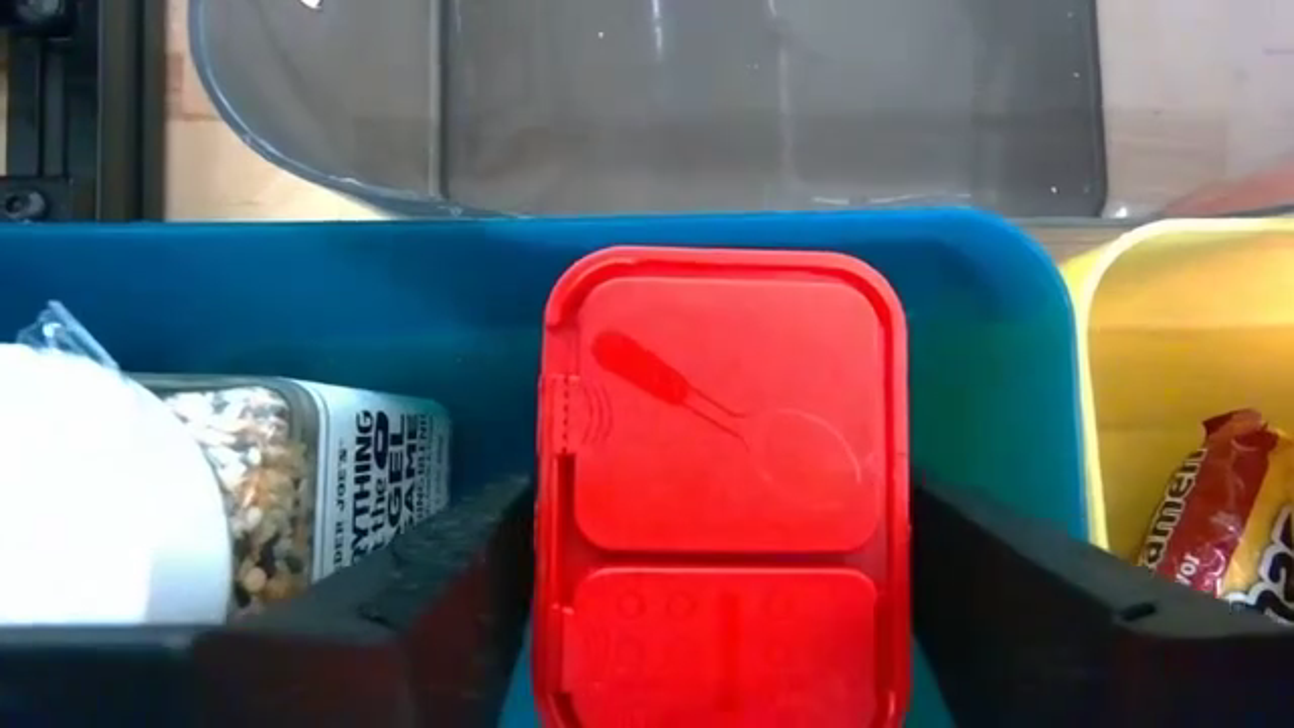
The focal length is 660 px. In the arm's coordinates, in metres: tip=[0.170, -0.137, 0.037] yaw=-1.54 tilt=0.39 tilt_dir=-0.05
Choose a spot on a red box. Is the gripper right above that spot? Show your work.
Red box: at (720, 538)
Going straight down, the gripper lands at: (713, 484)
Gap right in the picture ≈ -0.002 m
Gap up in the picture ≈ -0.004 m
Picture right, in the arm's axes = (cos(yaw), sin(yaw)) = (cos(-1.54), sin(-1.54)) = (0.031, -1.000)
Picture up, in the arm's axes = (-sin(yaw), cos(yaw)) = (1.000, 0.031)
Move = gap right × picture right + gap up × picture up = -0.002 × (0.031, -1.000) + (-0.004) × (1.000, 0.031) = (-0.004, 0.002) m
Target = tip + move = (0.170, -0.137) + (-0.004, 0.002) = (0.166, -0.135) m
Length of the move = √((-0.004)² + 0.002²) = 0.004 m
Lined up (within 0.02 m)? 0.004 < 0.02, so yes
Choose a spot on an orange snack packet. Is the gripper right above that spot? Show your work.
Orange snack packet: at (1220, 538)
Going straight down, the gripper lands at: (713, 484)
Gap right in the picture ≈ 0.110 m
Gap up in the picture ≈ -0.016 m
Picture right, in the arm's axes = (cos(yaw), sin(yaw)) = (cos(-1.54), sin(-1.54)) = (0.031, -1.000)
Picture up, in the arm's axes = (-sin(yaw), cos(yaw)) = (1.000, 0.031)
Move = gap right × picture right + gap up × picture up = 0.110 × (0.031, -1.000) + (-0.016) × (1.000, 0.031) = (-0.013, -0.110) m
Target = tip + move = (0.170, -0.137) + (-0.013, -0.110) = (0.157, -0.247) m
Length of the move = √((-0.013)² + (-0.110)²) = 0.111 m
Lined up (within 0.02 m)? 0.111 ≥ 0.02, so no
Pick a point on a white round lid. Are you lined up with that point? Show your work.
White round lid: at (114, 526)
Going straight down, the gripper lands at: (713, 484)
Gap right in the picture ≈ -0.059 m
Gap up in the picture ≈ 0.004 m
Picture right, in the arm's axes = (cos(yaw), sin(yaw)) = (cos(-1.54), sin(-1.54)) = (0.031, -1.000)
Picture up, in the arm's axes = (-sin(yaw), cos(yaw)) = (1.000, 0.031)
Move = gap right × picture right + gap up × picture up = -0.059 × (0.031, -1.000) + 0.004 × (1.000, 0.031) = (0.002, 0.059) m
Target = tip + move = (0.170, -0.137) + (0.002, 0.059) = (0.172, -0.078) m
Length of the move = √(0.002² + 0.059²) = 0.059 m
Lined up (within 0.02 m)? 0.059 ≥ 0.02, so no
